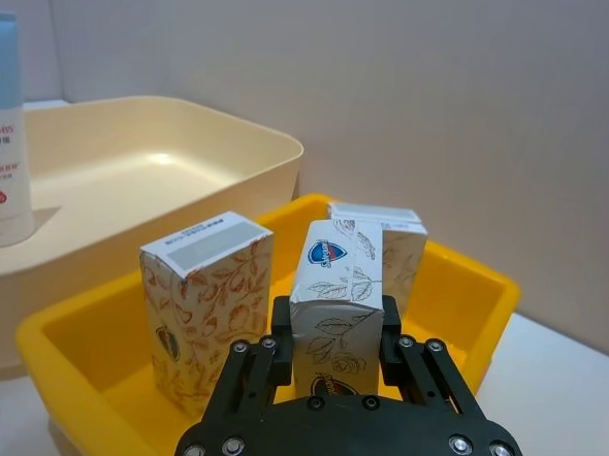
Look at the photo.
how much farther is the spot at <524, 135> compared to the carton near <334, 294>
166 mm farther.
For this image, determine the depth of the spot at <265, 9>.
Maybe 419 mm.
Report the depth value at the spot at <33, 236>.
The spot at <33, 236> sits about 362 mm away.
